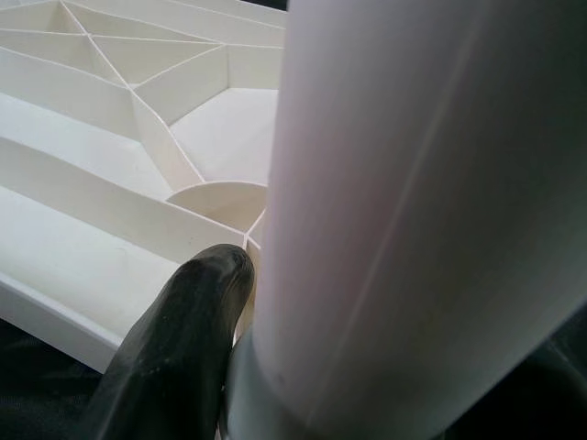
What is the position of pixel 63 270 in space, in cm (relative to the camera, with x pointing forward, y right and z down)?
(14.6, -9.1, 2.2)

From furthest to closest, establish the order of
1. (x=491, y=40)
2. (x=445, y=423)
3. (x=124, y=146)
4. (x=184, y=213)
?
(x=124, y=146)
(x=184, y=213)
(x=445, y=423)
(x=491, y=40)

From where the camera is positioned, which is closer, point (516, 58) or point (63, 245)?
point (516, 58)

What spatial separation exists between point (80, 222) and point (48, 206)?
1.9cm

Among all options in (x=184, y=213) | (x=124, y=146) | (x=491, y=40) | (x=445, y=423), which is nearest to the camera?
(x=491, y=40)

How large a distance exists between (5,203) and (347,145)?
0.592 ft

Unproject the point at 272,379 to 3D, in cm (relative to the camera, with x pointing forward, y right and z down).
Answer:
(6.2, -0.3, 2.7)

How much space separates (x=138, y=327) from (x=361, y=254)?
39mm

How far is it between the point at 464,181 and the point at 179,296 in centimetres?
4.9

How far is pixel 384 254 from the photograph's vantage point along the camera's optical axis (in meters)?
0.05

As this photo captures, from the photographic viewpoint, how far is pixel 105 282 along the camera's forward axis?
0.14 meters

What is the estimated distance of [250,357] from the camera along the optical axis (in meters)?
0.07

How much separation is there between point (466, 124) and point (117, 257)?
146mm

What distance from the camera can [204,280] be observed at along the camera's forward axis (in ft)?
0.23

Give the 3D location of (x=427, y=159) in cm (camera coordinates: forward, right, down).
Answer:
(4.6, 1.7, -0.7)

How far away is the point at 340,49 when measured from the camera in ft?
0.15

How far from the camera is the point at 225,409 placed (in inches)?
2.67

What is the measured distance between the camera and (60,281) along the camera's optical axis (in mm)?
141

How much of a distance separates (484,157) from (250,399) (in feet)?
0.18

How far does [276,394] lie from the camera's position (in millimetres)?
62

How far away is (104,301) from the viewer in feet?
0.45

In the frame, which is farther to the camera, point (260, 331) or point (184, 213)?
point (184, 213)
